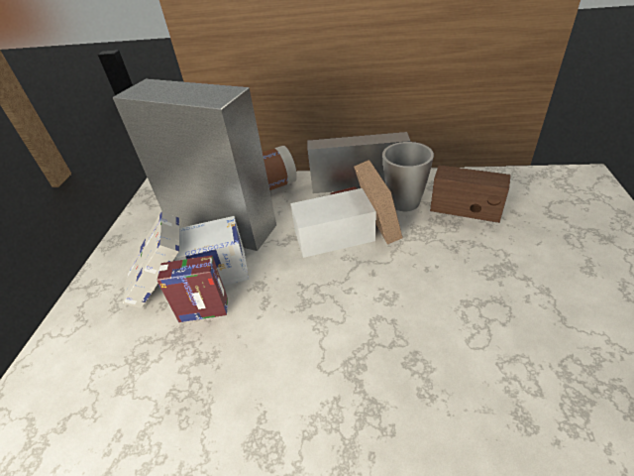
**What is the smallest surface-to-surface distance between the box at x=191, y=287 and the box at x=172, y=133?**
About 3.2 inches.

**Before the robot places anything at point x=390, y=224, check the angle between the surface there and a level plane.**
About 90°.

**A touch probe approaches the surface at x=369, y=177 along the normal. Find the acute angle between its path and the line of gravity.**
About 15°.

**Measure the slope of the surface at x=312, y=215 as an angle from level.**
About 0°.

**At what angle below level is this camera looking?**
About 41°.

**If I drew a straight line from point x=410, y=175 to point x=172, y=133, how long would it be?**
About 11.4 inches.

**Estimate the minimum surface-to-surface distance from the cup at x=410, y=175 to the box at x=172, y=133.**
About 6.1 inches.

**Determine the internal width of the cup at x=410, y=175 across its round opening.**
About 2.3 inches.

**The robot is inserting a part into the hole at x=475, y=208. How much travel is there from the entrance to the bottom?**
About 0.6 inches.

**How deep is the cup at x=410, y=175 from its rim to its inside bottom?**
About 3.0 inches.

